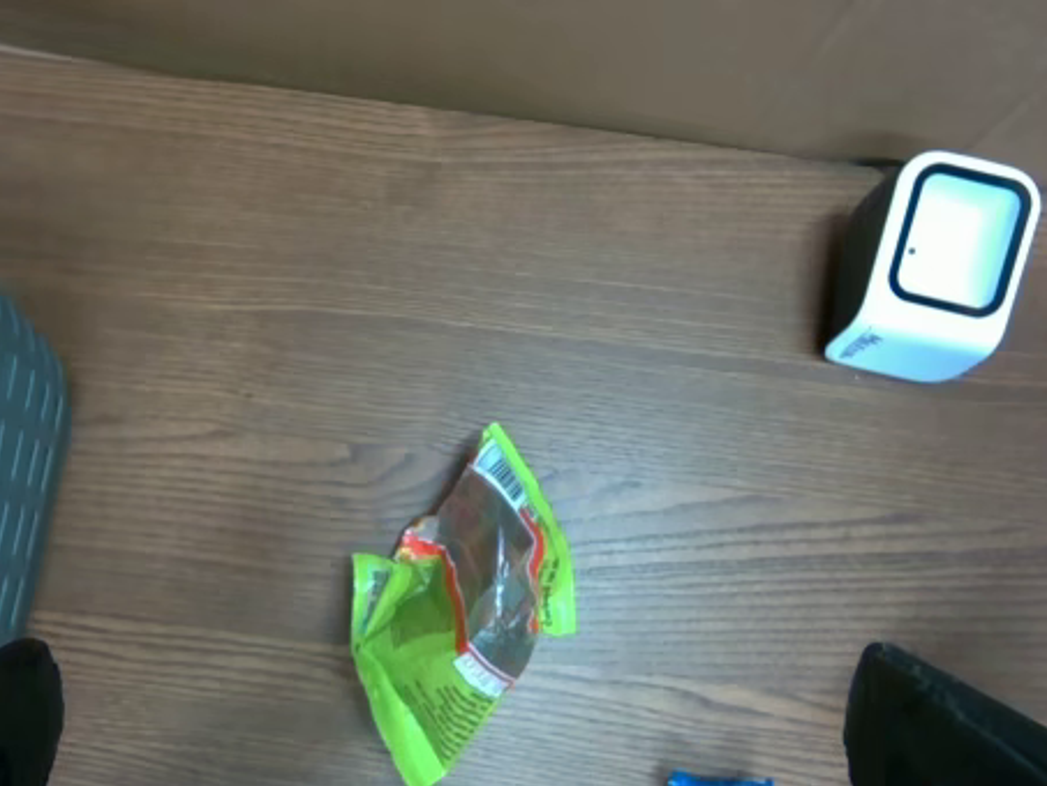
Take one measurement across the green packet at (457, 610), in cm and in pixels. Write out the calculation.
Actual size ≈ 10.1 cm
Edge pixels: (398, 549), (518, 673)
Size in the image = √((518 - 398)² + (673 - 549)²) = 173 px
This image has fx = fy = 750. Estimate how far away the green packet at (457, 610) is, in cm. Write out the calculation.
Distance = focal length · actual size / size in the image = 750 · 10.1 / 173 = 43.8 cm
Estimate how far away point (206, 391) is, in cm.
48.7
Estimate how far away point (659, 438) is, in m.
0.494
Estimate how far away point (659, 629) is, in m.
0.464
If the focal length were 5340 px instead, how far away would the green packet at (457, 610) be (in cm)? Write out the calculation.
Distance = focal length · actual size / size in the image = 5340 · 10.1 / 173 = 311.8 cm
